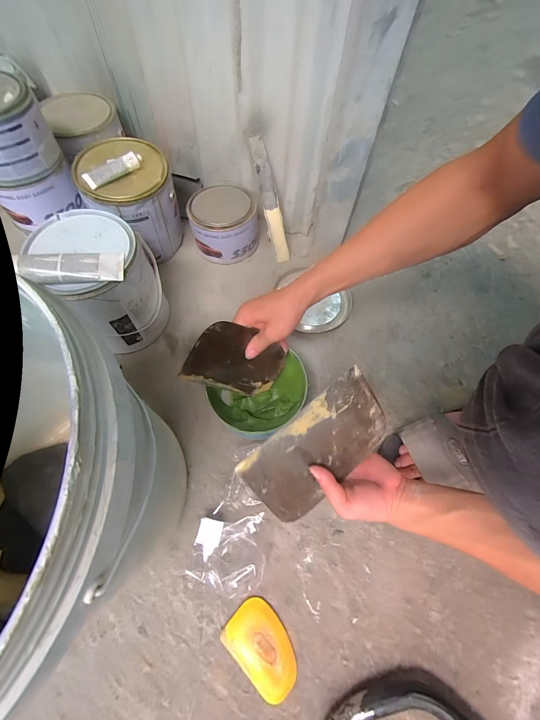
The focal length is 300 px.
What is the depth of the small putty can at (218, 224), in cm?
62.9
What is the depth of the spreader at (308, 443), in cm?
37.2
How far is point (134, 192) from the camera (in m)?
0.510
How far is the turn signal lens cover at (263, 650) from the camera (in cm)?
38.9
